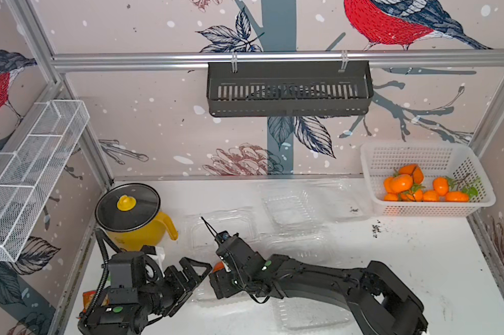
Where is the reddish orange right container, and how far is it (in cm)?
(414, 170), 114.3 cm
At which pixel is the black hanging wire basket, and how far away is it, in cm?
(335, 87), 95.6 cm
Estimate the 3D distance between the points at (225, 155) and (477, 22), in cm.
77.4
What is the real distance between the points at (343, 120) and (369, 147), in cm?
12.8
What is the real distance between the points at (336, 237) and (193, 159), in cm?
53.4
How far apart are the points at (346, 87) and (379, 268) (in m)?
0.55
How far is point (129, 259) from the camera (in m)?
0.65
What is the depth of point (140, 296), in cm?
68.7
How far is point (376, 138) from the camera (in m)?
1.17
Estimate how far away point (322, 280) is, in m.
0.62
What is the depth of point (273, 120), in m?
1.12
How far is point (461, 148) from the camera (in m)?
1.18
